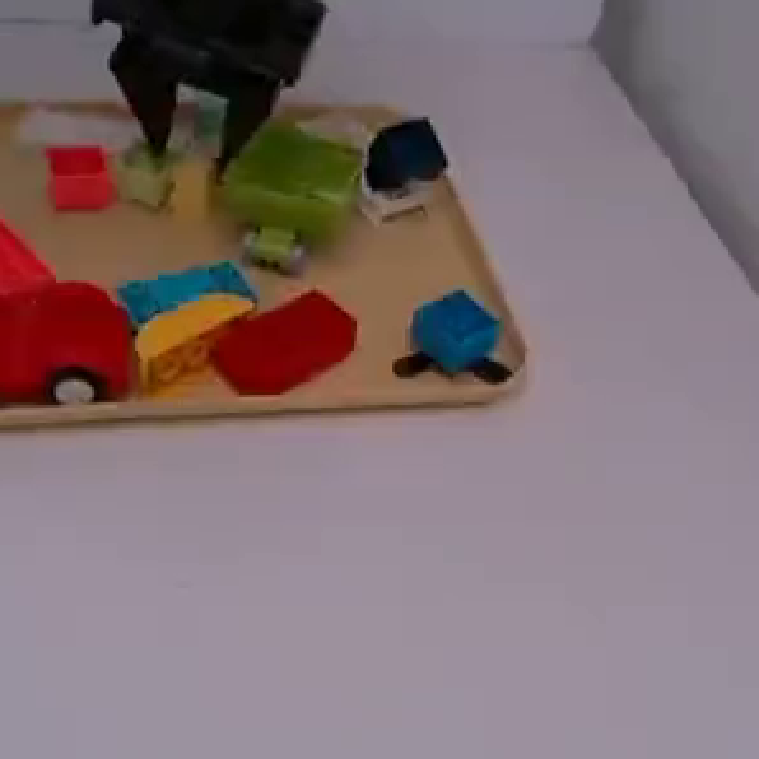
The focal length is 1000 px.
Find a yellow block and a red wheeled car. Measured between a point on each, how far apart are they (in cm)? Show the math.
Yellow block: pixel (171, 345), depth ≈ 45.0 cm
Red wheeled car: pixel (52, 345), depth ≈ 44.0 cm
Difference in the image plane ≈ 5.1 cm
Depth difference = 45.0 - 44.0 = 1.0 cm
Total distance = √(difference in the image plane² + depth difference²) = √(5.1² + 1.0²) = 5.2 cm
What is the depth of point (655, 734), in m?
0.384
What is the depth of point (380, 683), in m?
0.383
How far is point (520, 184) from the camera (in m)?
0.643
